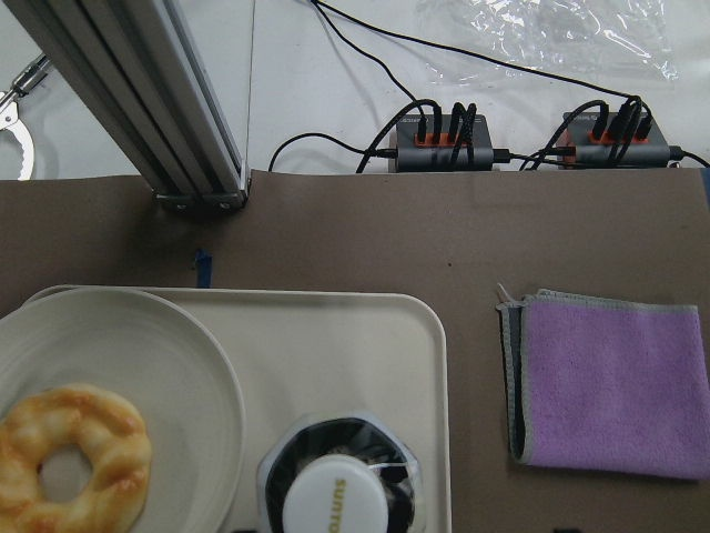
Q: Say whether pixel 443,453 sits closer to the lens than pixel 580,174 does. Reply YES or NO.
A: YES
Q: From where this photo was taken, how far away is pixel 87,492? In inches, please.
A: about 12.2 inches
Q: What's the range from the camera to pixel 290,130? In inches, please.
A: about 21.5 inches
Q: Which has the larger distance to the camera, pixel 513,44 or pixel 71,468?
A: pixel 513,44
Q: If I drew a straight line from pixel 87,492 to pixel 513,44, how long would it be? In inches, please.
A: about 23.0 inches
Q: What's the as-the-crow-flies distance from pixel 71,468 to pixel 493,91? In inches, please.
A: about 20.4 inches
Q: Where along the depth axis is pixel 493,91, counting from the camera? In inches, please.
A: about 22.2 inches
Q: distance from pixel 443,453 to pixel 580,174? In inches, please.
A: about 9.6 inches
